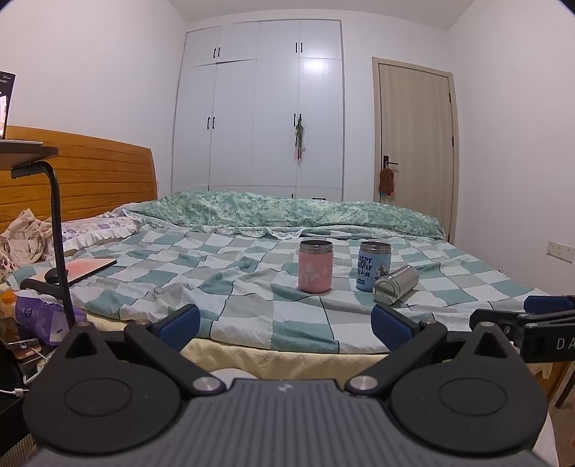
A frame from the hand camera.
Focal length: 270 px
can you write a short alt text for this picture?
a robot gripper faces a bed with a checkered cover and a few small items on it, in a bright white bedroom.
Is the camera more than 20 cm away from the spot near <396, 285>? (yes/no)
yes
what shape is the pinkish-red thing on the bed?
it's roughly a cylinder, like a tumbler.
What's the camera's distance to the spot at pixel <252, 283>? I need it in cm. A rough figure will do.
61
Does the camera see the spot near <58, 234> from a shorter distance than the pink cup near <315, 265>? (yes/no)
yes
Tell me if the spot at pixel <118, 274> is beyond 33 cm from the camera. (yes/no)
yes
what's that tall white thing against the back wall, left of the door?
it's a tall white wardrobe with several doors.
